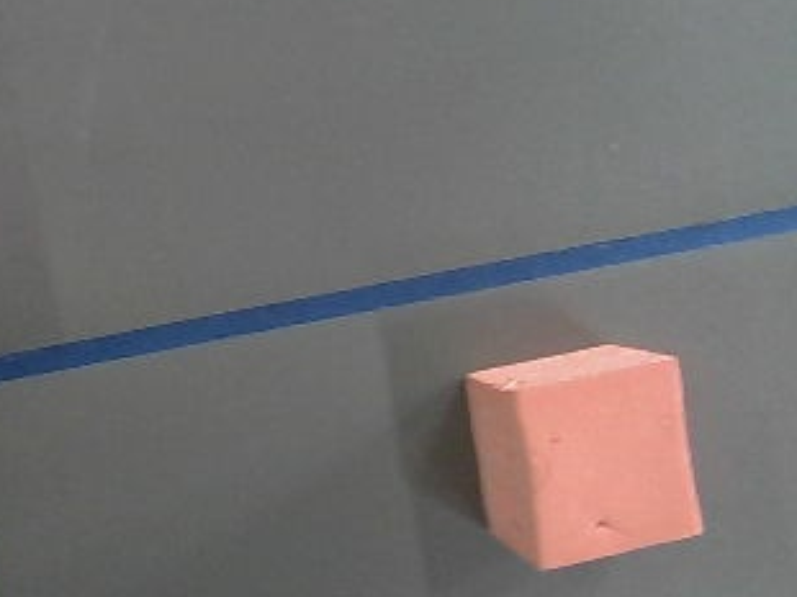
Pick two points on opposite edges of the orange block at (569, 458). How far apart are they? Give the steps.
True span ≈ 7.6 cm
Opposite edges: (481, 476), (686, 435)
Span in the image = √((686 − 481)² + (476 − 435)²) = 209 px
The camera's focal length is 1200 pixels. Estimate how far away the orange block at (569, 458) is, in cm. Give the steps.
Distance from the camera = focal length × true span / span in the image = 1200 × 7.6 / 209 = 43.6 cm
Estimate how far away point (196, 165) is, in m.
0.45
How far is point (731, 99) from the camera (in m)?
0.47
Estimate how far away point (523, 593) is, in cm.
46.1
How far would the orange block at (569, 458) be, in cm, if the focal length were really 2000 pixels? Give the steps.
Distance from the camera = focal length × true span / span in the image = 2000 × 7.6 / 209 = 72.7 cm
